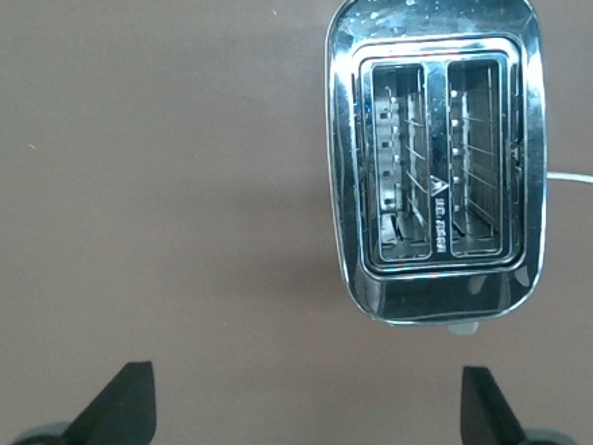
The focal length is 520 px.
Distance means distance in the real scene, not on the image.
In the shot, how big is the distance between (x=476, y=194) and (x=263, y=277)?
25.5 centimetres

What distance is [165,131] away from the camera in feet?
1.836

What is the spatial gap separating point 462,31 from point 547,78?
22.6 centimetres

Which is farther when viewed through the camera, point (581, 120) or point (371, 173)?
point (581, 120)

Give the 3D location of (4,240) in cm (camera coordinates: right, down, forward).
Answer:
(-31.8, 1.9, 60.4)

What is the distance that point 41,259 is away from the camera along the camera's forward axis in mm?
605

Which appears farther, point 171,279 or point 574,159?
point 171,279

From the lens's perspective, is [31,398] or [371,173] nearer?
[371,173]

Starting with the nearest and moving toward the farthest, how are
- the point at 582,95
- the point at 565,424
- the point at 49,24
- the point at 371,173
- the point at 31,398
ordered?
the point at 371,173 → the point at 582,95 → the point at 49,24 → the point at 565,424 → the point at 31,398

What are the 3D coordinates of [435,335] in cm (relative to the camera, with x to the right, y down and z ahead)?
(15.7, 12.6, 58.1)

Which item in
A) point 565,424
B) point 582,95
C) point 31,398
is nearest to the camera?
point 582,95

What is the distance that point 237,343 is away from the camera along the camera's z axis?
1.989 ft

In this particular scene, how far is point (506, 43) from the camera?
0.335m

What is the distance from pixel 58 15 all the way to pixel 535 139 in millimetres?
480

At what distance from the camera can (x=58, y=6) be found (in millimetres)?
541

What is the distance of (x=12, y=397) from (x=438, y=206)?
55.4 cm

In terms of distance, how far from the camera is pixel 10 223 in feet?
1.965

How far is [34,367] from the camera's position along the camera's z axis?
636mm

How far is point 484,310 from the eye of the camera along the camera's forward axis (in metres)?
0.380

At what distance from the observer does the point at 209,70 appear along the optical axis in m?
0.540

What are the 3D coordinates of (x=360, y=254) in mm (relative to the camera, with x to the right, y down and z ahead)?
(47, 23, 377)

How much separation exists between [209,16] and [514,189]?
1.146ft

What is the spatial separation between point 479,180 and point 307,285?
9.32 inches
